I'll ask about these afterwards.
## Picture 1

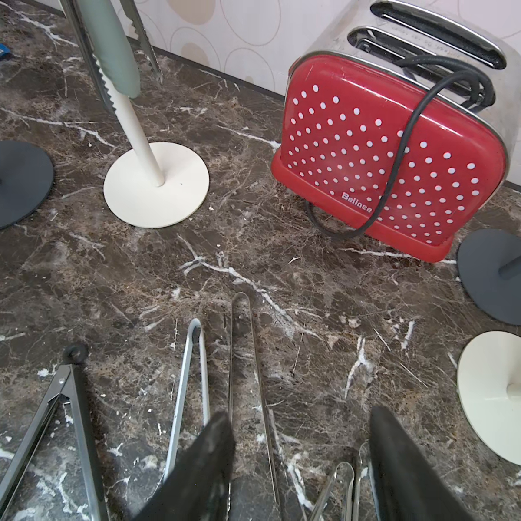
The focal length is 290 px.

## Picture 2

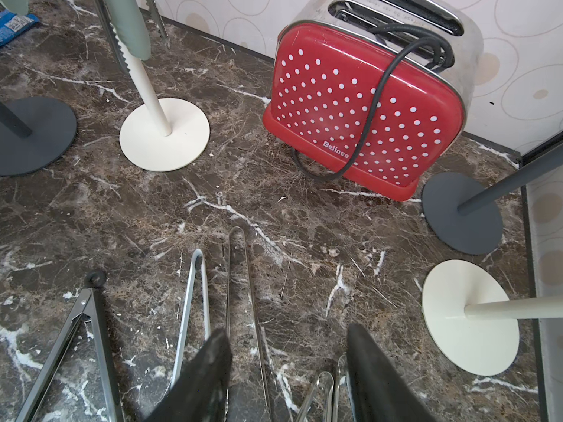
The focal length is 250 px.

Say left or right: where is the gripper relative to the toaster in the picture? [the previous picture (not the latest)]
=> left
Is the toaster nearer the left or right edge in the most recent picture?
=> right
